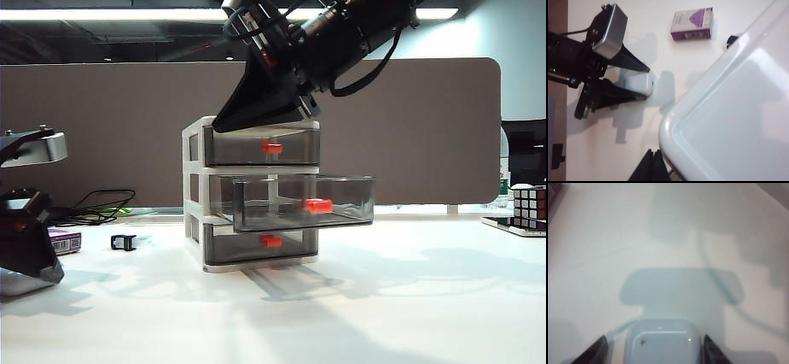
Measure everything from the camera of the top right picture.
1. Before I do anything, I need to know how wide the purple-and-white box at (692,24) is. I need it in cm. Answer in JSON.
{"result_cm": 8}
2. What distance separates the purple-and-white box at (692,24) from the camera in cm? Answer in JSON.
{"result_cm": 31}
